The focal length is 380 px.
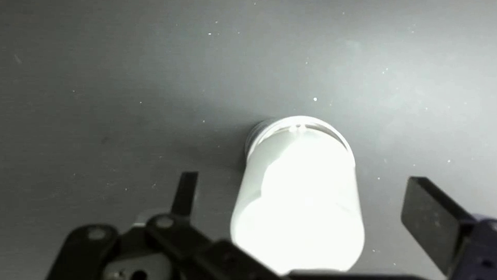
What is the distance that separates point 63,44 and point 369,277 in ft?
1.220

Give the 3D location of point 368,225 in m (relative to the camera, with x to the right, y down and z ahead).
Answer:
(0.120, 0.087, 0.389)

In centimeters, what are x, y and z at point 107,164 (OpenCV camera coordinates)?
(-14.3, 2.4, 38.1)

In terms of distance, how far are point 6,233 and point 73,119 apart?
139mm

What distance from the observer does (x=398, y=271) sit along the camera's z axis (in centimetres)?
39.3

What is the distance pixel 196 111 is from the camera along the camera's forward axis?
37.9cm

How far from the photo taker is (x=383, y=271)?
0.393 meters

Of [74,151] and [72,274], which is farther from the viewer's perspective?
[74,151]

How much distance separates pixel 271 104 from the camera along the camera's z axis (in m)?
0.380

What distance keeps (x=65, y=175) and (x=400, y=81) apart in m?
0.349

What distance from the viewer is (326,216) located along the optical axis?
0.611ft

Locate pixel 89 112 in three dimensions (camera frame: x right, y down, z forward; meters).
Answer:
(-0.160, -0.028, 0.377)

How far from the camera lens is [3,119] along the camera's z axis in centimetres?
37.6

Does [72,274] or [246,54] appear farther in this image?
[246,54]

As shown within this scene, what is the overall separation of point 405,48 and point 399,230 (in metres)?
0.180

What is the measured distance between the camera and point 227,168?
1.256 ft

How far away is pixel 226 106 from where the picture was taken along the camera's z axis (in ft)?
1.244

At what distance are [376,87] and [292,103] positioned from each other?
0.082 metres

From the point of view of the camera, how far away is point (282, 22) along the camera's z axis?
14.77 inches

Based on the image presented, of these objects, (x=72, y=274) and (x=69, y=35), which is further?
(x=69, y=35)

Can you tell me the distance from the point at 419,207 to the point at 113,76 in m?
0.314
